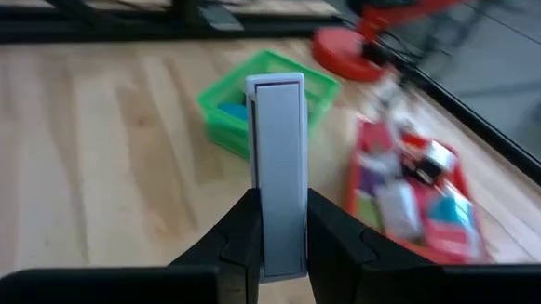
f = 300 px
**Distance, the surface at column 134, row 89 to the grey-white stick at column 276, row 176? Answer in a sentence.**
Measured point to point, the surface at column 134, row 89 and the grey-white stick at column 276, row 176 are 34.1 centimetres apart.

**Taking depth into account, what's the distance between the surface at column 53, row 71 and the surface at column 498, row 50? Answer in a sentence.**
The distance from the surface at column 53, row 71 to the surface at column 498, row 50 is 363.4 centimetres.

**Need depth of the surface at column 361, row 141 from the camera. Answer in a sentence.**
The distance from the camera to the surface at column 361, row 141 is 31.0 centimetres.

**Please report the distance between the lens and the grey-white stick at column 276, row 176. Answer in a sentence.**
From the viewpoint of this photo, the grey-white stick at column 276, row 176 is 8.9 centimetres away.

